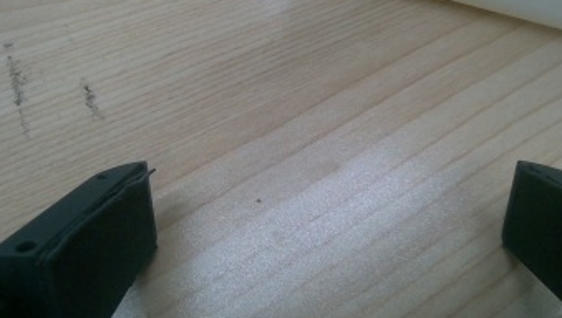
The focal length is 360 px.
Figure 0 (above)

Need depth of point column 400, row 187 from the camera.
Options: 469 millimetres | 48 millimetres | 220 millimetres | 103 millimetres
103 millimetres
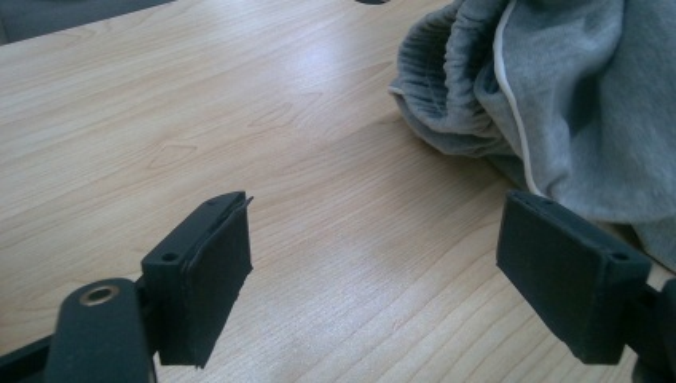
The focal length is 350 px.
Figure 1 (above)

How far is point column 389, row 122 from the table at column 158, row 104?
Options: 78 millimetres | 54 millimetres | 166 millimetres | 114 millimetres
166 millimetres
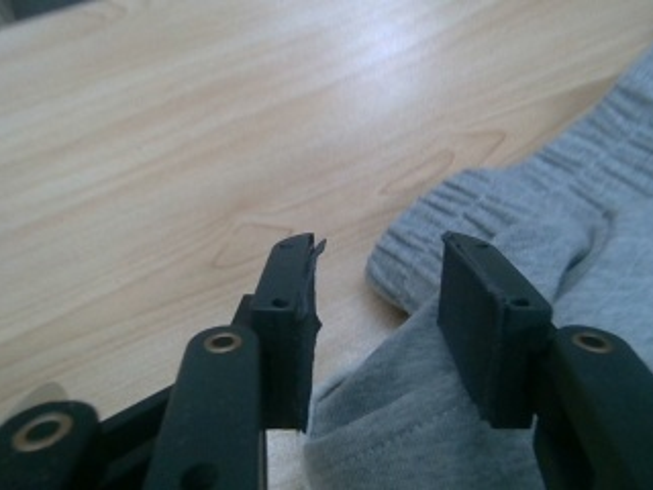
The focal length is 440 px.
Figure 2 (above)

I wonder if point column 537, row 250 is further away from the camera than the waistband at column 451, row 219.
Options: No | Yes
No
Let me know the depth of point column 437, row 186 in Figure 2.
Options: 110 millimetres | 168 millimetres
168 millimetres
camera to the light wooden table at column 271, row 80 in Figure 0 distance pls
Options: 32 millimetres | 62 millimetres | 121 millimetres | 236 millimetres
121 millimetres
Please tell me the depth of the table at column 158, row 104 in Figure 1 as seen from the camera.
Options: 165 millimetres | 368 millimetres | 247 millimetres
247 millimetres
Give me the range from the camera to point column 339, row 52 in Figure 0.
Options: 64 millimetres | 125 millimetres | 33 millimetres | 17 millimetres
125 millimetres
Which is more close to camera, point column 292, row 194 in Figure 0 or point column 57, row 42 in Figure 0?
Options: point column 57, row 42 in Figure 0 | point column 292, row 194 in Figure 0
point column 292, row 194 in Figure 0
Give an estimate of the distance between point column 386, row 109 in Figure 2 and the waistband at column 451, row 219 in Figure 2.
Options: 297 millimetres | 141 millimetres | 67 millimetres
67 millimetres
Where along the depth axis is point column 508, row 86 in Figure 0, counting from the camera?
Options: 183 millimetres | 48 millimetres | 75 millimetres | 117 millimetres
117 millimetres
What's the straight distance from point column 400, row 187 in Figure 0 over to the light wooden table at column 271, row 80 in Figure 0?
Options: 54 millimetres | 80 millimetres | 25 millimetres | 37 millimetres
54 millimetres
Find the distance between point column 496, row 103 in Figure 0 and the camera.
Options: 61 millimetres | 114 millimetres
114 millimetres
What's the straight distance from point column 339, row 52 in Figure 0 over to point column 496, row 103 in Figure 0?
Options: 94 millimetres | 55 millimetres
55 millimetres
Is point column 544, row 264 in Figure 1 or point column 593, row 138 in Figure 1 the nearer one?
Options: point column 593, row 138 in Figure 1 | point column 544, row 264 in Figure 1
point column 544, row 264 in Figure 1
